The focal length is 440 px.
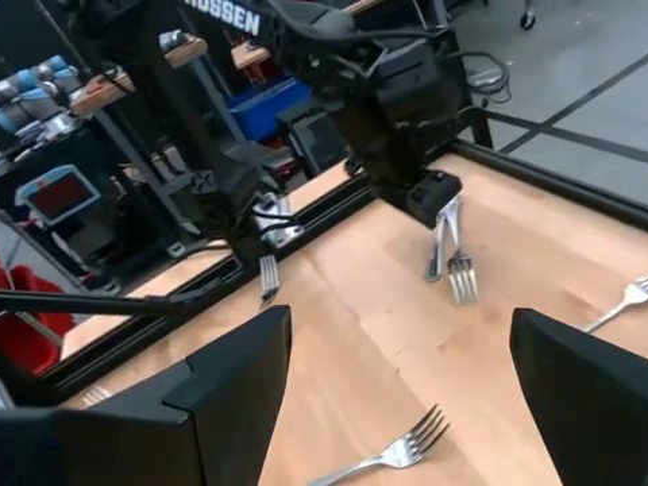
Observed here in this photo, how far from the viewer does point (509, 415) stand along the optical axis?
0.358 metres

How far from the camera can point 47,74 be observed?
2.743m

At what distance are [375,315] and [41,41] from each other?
3775 mm

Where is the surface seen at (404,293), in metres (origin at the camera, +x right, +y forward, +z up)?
(0.097, 0.520, -0.061)

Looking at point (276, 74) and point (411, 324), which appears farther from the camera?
point (276, 74)

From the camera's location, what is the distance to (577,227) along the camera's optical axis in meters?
0.478

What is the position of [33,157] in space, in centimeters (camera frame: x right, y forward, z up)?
(-141.8, 225.5, 42.0)

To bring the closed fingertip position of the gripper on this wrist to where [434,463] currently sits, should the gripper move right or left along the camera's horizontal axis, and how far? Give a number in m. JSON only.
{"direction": "right", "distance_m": 0.072}

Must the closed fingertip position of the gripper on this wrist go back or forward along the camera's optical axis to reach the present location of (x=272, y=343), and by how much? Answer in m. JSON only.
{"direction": "back", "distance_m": 0.019}

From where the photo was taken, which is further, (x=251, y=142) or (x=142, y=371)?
(x=251, y=142)

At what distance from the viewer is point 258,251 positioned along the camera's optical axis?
2.233 feet

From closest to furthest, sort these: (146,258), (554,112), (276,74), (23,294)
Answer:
(23,294)
(554,112)
(146,258)
(276,74)

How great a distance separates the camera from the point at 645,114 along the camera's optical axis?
190.9 cm

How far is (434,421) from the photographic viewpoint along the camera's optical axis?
382 mm

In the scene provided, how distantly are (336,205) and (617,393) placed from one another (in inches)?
25.74

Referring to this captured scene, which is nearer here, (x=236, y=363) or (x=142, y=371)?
(x=236, y=363)

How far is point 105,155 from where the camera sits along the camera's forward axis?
7.898ft

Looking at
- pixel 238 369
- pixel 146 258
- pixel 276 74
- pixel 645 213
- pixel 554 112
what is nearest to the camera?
pixel 238 369

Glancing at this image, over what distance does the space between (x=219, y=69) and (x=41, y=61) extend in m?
1.384

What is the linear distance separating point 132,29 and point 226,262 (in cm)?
34.9

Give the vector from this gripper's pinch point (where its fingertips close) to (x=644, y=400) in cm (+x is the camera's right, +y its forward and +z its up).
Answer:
(2.6, -4.9, -0.4)

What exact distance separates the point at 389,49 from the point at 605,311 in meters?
0.323

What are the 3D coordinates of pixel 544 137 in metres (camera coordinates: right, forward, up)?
(1.127, 2.133, 0.542)

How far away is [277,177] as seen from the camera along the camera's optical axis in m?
2.780

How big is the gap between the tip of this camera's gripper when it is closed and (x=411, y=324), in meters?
0.386

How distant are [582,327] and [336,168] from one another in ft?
1.787

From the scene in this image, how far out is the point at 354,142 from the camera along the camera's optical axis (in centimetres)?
47.4
